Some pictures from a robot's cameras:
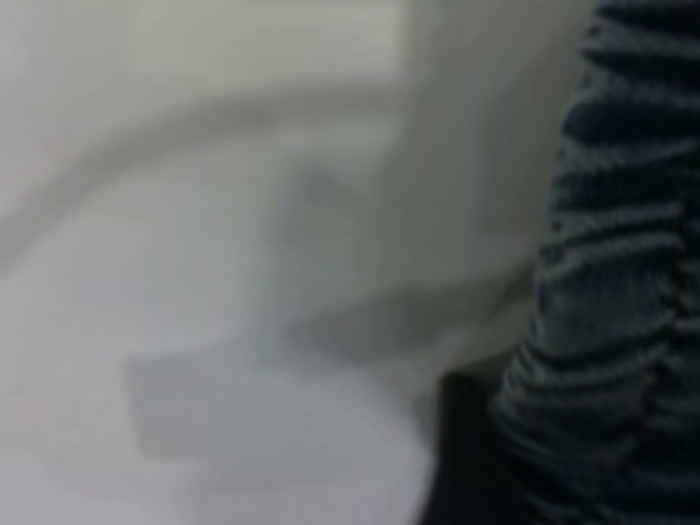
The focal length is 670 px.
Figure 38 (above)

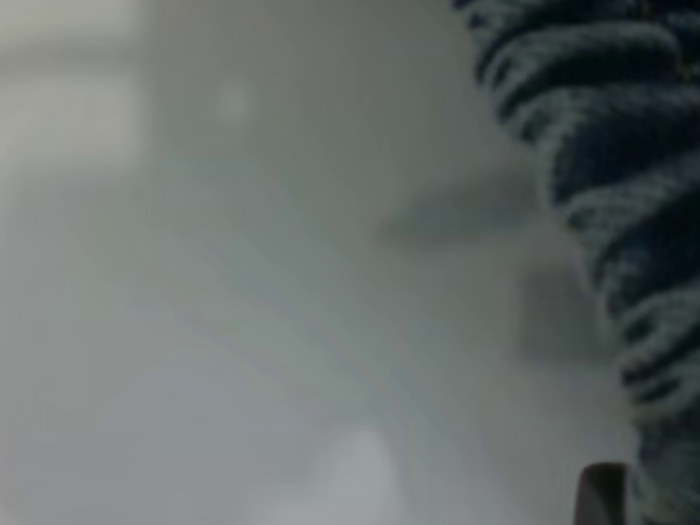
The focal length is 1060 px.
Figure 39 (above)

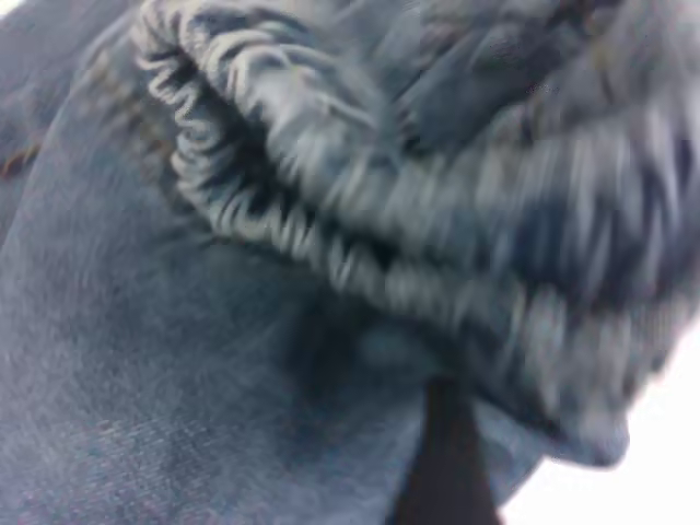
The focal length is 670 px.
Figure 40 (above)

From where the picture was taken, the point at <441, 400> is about 0.113 m away.
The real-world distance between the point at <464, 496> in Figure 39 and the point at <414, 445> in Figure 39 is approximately 0.016 m.
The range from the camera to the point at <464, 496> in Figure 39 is 0.220 m.
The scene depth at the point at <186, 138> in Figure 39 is 0.196 m.
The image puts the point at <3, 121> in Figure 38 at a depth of 0.094 m.
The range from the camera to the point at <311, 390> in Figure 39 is 0.209 m.
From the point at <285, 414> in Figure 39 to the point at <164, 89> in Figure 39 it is 0.067 m.
